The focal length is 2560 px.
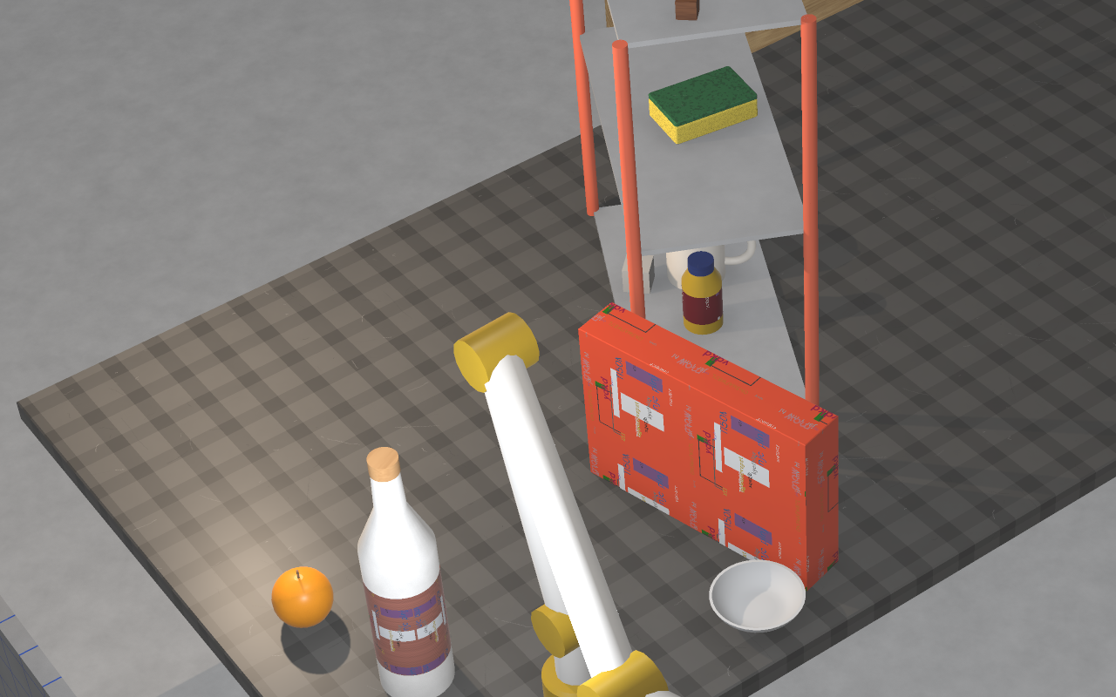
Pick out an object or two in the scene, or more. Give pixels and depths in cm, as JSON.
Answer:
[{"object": "bowl", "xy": [757, 595], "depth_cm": 262.5}, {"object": "block", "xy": [687, 10], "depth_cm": 248.8}]

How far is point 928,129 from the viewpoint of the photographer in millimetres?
3207

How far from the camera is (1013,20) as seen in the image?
132.79 inches

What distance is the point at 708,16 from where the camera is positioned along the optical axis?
2.499 metres

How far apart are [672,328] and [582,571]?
0.786 metres

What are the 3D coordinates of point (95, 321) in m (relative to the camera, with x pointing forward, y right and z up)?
(4.487, -0.810, 0.048)

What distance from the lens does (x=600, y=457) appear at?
2757 millimetres

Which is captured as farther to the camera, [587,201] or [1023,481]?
[587,201]

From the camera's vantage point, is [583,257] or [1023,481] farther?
[583,257]

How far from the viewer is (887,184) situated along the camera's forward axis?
3.130 meters

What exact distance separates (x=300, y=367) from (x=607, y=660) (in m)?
0.896

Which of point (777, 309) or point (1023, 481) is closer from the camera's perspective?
point (1023, 481)

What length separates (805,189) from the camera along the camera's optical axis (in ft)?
8.576

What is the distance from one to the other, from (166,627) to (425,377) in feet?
3.812

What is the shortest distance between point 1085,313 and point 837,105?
49.5 cm

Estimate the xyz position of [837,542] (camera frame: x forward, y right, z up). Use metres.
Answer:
(2.638, 0.288, -0.200)

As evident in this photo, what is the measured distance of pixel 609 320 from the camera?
265.6cm

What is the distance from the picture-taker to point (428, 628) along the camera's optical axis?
2495 millimetres
